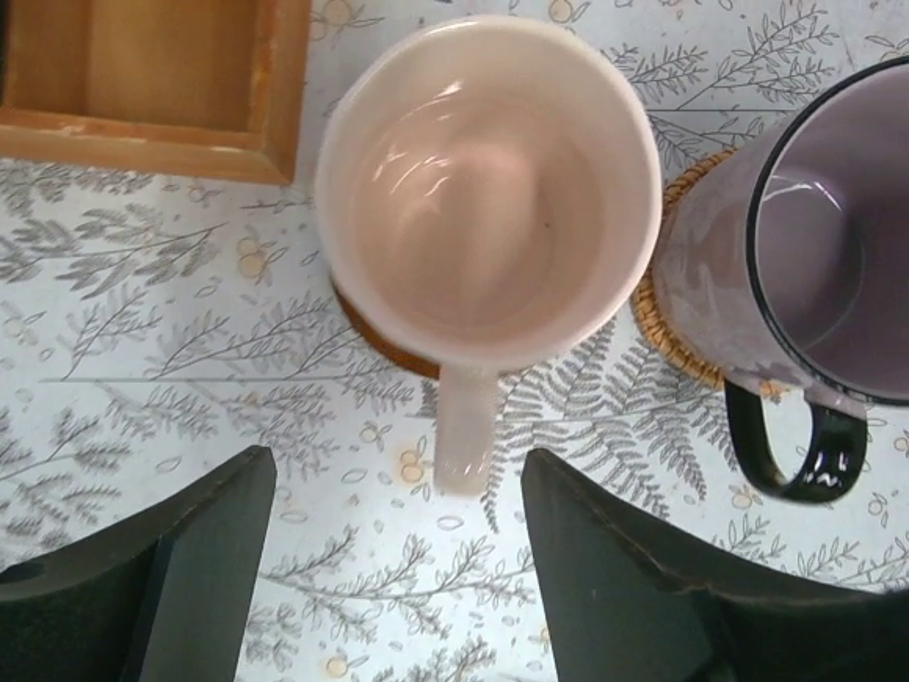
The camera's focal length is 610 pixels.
**Question:** Confirm or deny: the peach cup at <486, 179> is wider than 4 centimetres. Reply YES or NO.
**Answer:** YES.

**Question:** What's the z-distance of the mauve cup at <831, 267> from the camera? I need it in centimeters.
**Answer:** 22.8 centimetres.

**Question:** Please report the distance between the lens and the peach cup at <486, 179>. I need it in centimeters.
**Answer:** 23.7 centimetres.

